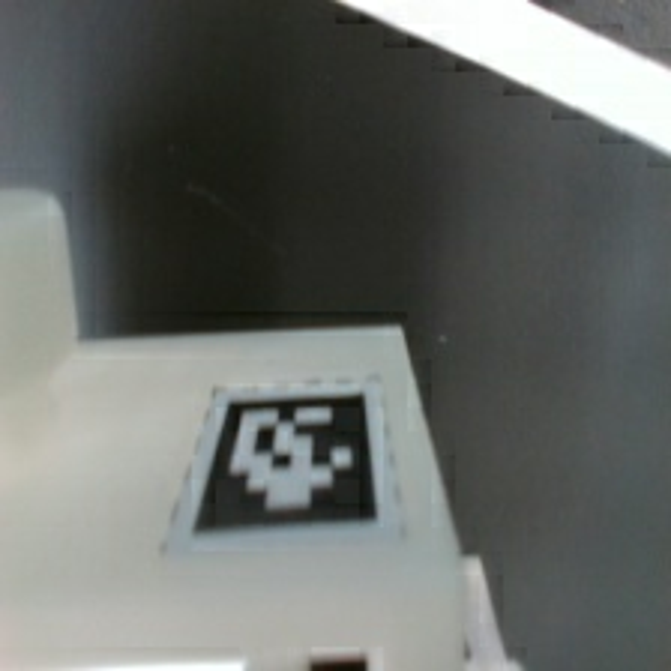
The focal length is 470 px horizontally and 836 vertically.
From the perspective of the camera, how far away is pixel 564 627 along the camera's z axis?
0.153 meters

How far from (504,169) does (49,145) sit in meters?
0.118

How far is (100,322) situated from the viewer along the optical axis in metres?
0.127

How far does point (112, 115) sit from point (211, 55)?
2.6 centimetres

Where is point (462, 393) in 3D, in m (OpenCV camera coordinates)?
(0.035, 0.010, 0.137)

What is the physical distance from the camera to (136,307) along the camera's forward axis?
0.417 ft

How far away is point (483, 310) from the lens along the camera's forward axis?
133mm

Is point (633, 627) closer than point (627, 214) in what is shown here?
No

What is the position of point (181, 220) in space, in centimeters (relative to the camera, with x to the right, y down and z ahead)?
(-4.2, -1.6, 12.4)

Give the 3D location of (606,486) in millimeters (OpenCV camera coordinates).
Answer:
(81, 27, 145)

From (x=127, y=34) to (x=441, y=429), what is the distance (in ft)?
0.335

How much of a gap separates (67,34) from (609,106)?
138 mm

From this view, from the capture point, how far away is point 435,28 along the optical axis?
0.120 m

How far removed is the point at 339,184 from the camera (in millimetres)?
125

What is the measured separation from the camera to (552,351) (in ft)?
0.449

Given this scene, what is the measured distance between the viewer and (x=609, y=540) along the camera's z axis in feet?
0.487

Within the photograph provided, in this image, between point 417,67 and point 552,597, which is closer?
point 417,67

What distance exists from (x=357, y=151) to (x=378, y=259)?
17 mm

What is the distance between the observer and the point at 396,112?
12.3 centimetres

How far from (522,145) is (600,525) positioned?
73 mm
